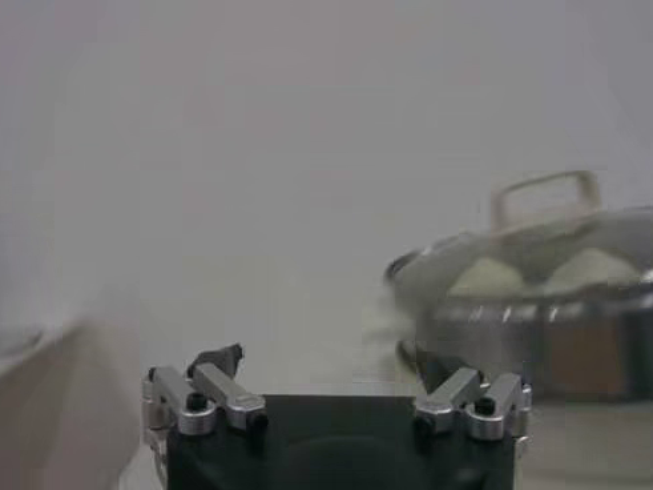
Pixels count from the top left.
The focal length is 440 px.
> What's the depth to the surface at x=95, y=400? Use cm. No need to be exact.
70
> Say the depth of the surface at x=181, y=354. Use cm. No need to be exact.
70
> What's the straight distance from the surface at x=230, y=137 over to the surface at x=609, y=454? Use cm. No need to be exact.
58
> Pick the nearer of the surface at x=47, y=115 and the surface at x=609, y=454.
surface at x=609, y=454
> i need the depth for the surface at x=51, y=458
Use cm. No need to be exact.
70
> For this image, is the surface at x=128, y=185 less than 30 centimetres away from the camera? Reply YES or NO.
NO
> What's the range from the camera to the surface at x=230, y=137? Use cm. No need to be exact.
66
